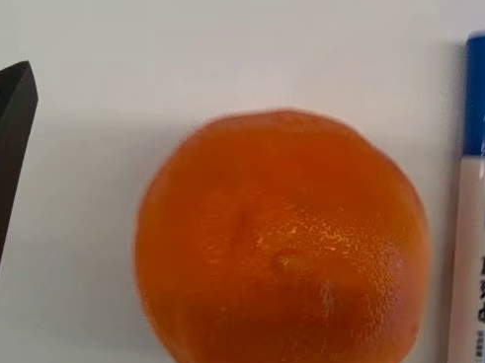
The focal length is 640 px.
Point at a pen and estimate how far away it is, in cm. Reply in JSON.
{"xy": [483, 238], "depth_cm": 18.9}
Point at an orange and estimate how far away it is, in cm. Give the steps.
Location: (282, 262)
Endpoints: (135, 280), (430, 249)
Apparent span = √((430 - 135)² + (280 - 249)²) = 297 px
Real span ≈ 7.0 cm
Depth = focal length · real span / apparent span = 640 · 7.0 / 297 = 15.1 cm
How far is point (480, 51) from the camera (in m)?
0.200
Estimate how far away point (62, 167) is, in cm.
21.9
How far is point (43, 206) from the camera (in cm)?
21.8
